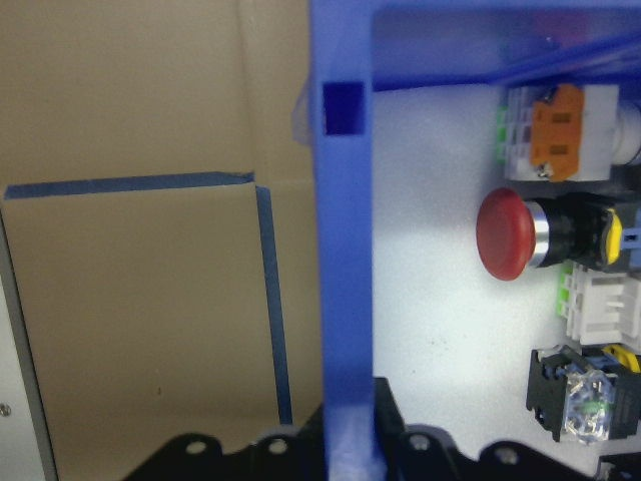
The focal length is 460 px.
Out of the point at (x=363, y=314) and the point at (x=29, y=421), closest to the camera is the point at (x=363, y=314).
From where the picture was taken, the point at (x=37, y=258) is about 34.0 cm away.
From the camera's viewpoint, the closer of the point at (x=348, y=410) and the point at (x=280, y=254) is the point at (x=348, y=410).
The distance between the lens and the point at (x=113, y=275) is 34.2 cm.
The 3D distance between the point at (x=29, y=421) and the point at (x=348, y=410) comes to 36.2 cm.
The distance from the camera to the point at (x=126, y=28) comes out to 30.9 cm.
